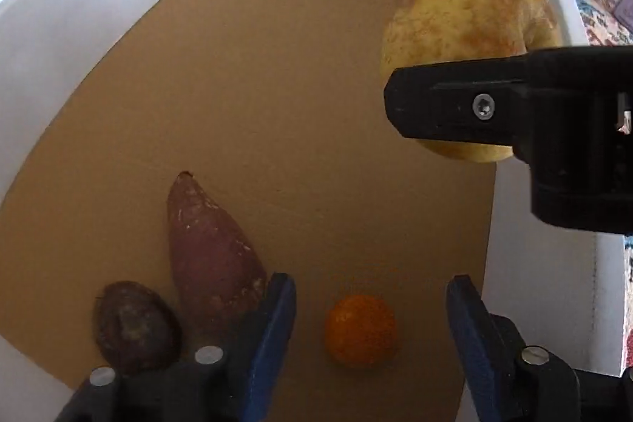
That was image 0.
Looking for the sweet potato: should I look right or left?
left

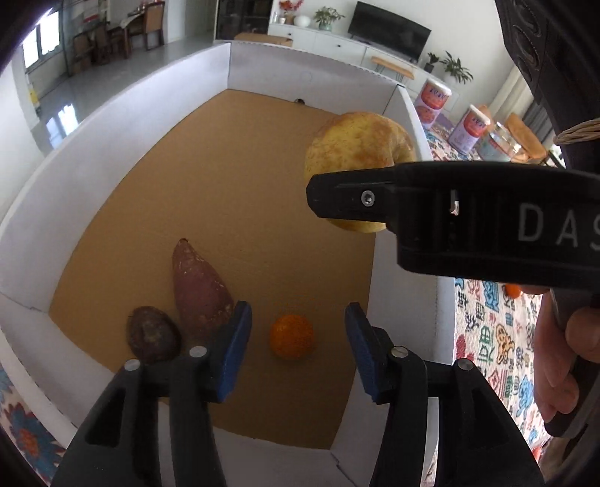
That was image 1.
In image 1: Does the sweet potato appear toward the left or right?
left

